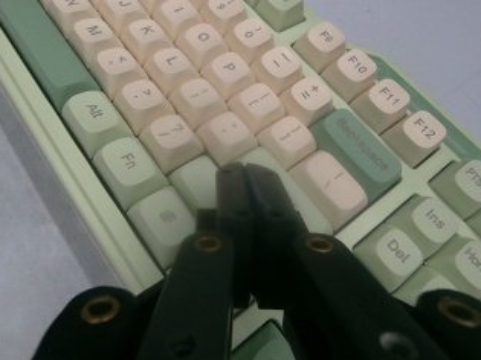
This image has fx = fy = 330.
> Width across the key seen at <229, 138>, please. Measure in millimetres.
approximately 17 mm
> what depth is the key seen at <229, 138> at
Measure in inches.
approximately 4.7 in
